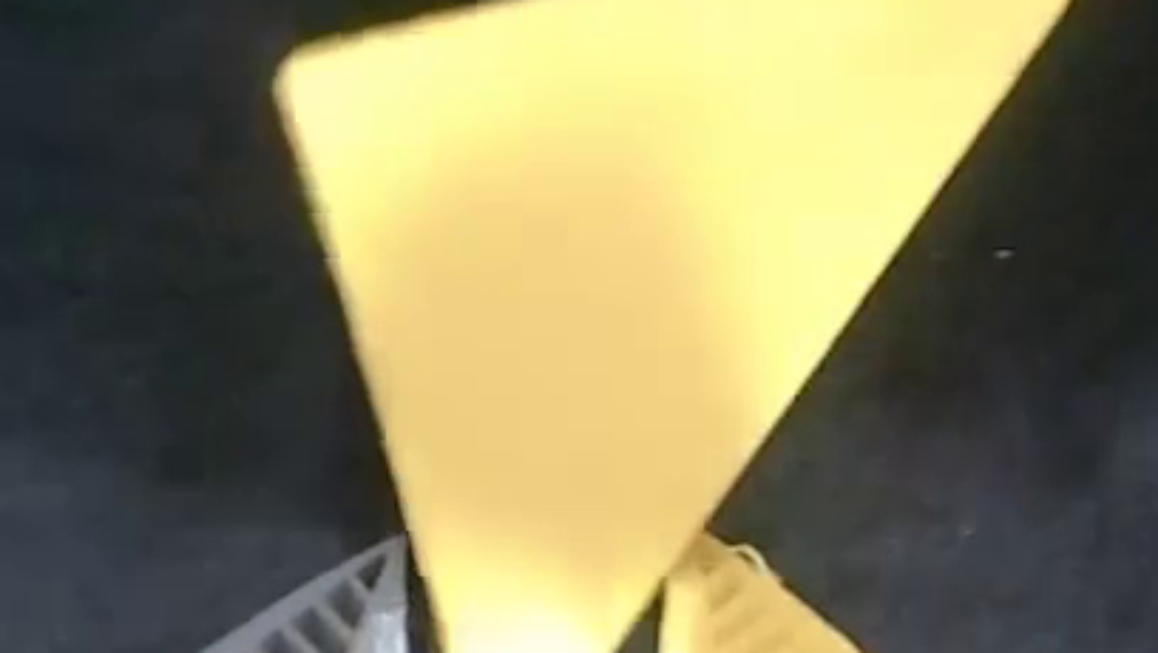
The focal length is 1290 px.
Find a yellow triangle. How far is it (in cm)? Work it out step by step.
Position in the image: (665, 282)
Edge pixels: (384, 28), (834, 342)
Size in the image = sqrt((834 - 384)**2 + (342 - 28)**2) = 549 px
Physical size ~ 4.8 cm
Depth = focal length * physical size / size in the image = 1290 * 4.8 / 549 = 11.3 cm
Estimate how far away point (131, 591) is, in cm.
12.4
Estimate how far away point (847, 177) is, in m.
0.110
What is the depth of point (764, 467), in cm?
12.4
